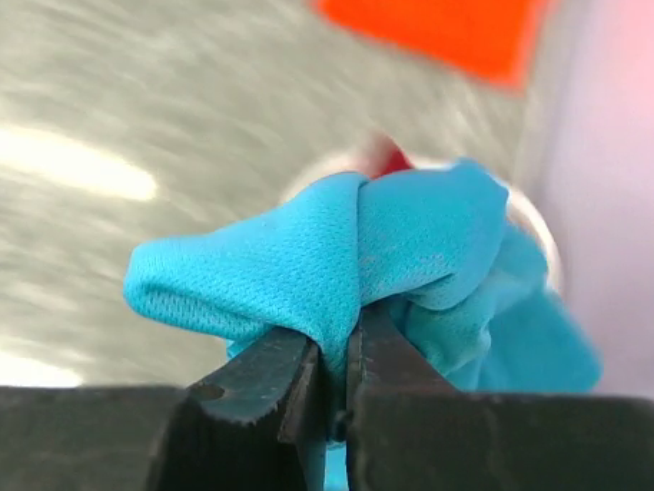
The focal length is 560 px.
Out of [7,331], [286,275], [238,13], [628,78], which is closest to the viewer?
[286,275]

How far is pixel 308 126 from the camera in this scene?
1.799 feet

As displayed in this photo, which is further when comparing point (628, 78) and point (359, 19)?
point (359, 19)

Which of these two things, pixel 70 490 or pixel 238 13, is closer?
pixel 70 490

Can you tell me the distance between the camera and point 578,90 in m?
0.552

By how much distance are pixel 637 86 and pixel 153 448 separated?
1.730 ft

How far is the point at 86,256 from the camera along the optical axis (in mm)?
517

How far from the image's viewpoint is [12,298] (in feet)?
1.667

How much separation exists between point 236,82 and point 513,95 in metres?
0.286

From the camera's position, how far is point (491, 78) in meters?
0.574

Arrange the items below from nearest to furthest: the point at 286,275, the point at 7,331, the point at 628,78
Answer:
1. the point at 286,275
2. the point at 628,78
3. the point at 7,331

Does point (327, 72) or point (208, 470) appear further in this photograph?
point (327, 72)

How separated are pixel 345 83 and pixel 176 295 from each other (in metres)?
0.472

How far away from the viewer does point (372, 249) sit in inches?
5.02

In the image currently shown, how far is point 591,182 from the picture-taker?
492 millimetres

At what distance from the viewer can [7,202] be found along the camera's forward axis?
51.2 centimetres

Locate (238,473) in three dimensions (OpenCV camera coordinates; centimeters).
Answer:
(-0.8, 2.0, 5.2)

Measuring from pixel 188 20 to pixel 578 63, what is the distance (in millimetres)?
400

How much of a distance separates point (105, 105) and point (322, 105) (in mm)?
203

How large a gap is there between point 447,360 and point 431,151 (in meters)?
0.441

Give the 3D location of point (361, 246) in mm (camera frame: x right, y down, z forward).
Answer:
(8, 0, 127)

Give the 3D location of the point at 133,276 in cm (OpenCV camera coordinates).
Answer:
(-4.0, 0.6, 12.0)

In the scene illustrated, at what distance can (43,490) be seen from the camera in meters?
0.032
